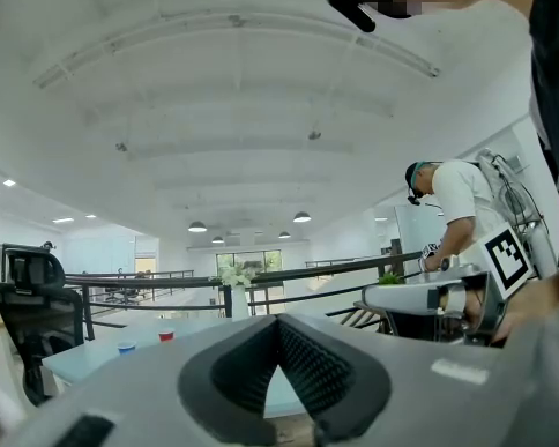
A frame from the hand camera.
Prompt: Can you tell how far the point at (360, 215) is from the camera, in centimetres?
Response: 503.3 cm

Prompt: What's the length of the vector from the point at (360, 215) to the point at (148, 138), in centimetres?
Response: 580.9 cm

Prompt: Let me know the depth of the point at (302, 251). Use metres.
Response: 7.503 m

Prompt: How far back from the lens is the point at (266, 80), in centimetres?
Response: 230.7 cm

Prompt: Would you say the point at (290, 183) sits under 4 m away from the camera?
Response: No

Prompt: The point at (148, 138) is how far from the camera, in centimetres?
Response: 294.6 cm

